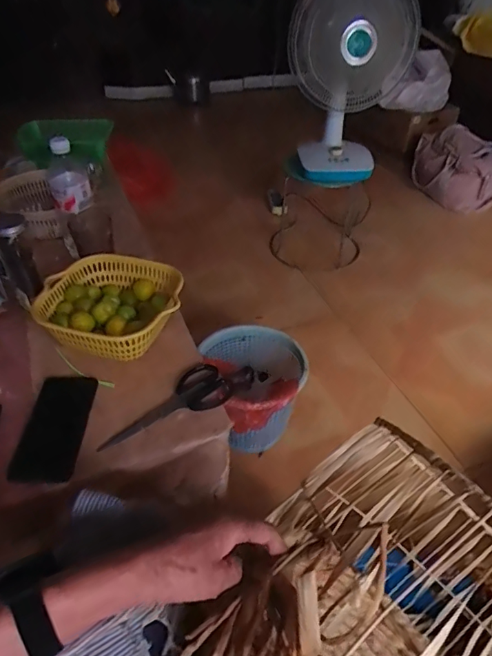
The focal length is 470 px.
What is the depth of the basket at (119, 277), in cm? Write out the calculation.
Edge pixels: (30, 306), (180, 306)
Physical size across the view: about 23.7 cm
Apparent size = 180 - 30 = 150 px
Depth = focal length * physical size / apparent size = 470 * 23.7 / 150 = 74.3 cm
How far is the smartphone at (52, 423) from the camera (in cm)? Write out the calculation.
Edge pixels: (67, 376), (36, 483)
Physical size across the view: about 14.7 cm
Apparent size = sqrt((67 - 36)^2 + (483 - 376)^2) = 111 px
Depth = focal length * physical size / apparent size = 470 * 14.7 / 111 = 62.2 cm
